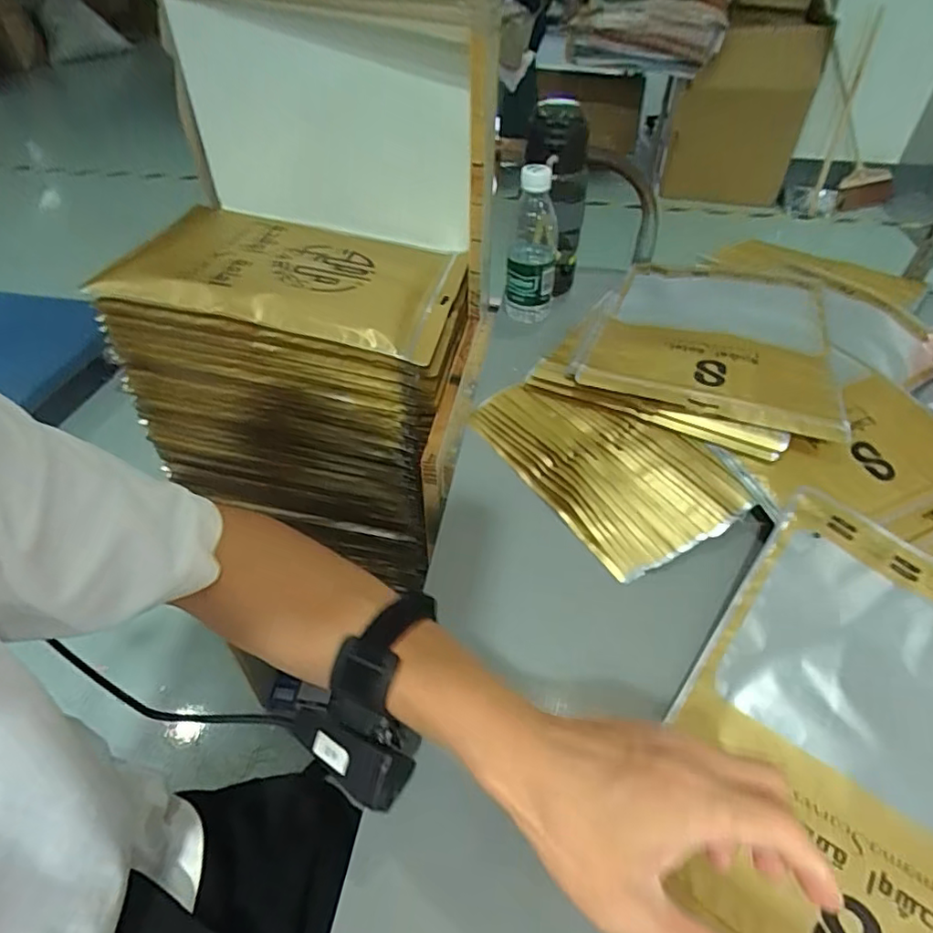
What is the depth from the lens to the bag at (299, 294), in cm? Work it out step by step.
Opposite edges: (110, 265), (442, 331)
Real span across the view ≈ 37.6 cm
Span in the image = √((442 - 110)² + (331 - 265)²) = 338 px
Focal length ≈ 580 px
Distance = focal length × real span / span in the image = 580 × 37.6 / 338 = 64.5 cm
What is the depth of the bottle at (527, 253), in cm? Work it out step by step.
Opposite edges: (541, 164), (525, 322)
Real span across the view ≈ 19.1 cm
Span in the image = √((541 - 525)² + (322 - 164)²) = 159 px
Distance = focal length × real span / span in the image = 580 × 19.1 / 159 = 69.7 cm
